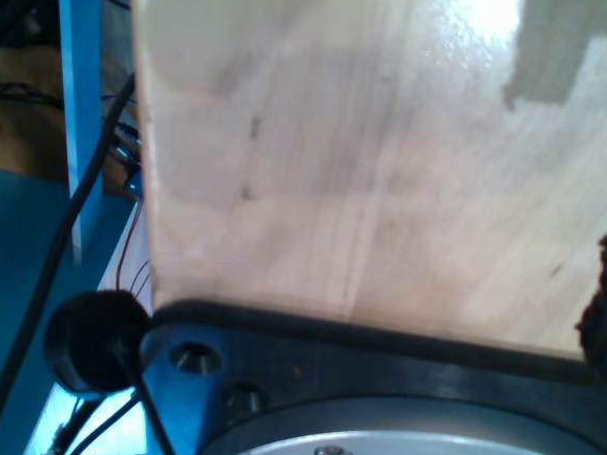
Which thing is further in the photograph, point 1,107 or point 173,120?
point 1,107

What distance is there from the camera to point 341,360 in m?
0.147

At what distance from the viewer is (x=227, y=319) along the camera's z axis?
0.476 ft

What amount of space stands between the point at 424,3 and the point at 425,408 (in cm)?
8.2

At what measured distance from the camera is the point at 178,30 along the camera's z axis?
10.2 cm

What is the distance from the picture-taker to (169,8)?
0.329 ft

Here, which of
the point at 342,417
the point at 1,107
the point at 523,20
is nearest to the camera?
the point at 523,20

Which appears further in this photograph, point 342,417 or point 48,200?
point 48,200

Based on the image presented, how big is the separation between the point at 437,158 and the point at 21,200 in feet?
4.162

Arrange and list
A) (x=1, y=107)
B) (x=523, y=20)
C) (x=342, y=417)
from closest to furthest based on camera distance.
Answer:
(x=523, y=20)
(x=342, y=417)
(x=1, y=107)

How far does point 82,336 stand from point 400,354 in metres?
0.077

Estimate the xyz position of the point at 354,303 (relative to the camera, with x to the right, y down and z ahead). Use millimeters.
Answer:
(11, 17, 143)

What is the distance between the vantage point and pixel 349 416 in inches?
5.37

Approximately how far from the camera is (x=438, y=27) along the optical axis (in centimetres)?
9.9

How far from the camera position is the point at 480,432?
0.134 metres

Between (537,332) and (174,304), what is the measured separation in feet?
0.268

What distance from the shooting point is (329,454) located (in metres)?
0.145

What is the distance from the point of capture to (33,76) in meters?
1.109

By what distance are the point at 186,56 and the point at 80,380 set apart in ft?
0.309

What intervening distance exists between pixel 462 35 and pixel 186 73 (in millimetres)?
45

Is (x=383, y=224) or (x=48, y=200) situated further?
(x=48, y=200)

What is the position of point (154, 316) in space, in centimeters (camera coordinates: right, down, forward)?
(-3.5, 2.1, 15.0)

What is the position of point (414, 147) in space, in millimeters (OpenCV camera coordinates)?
(20, -14, 114)
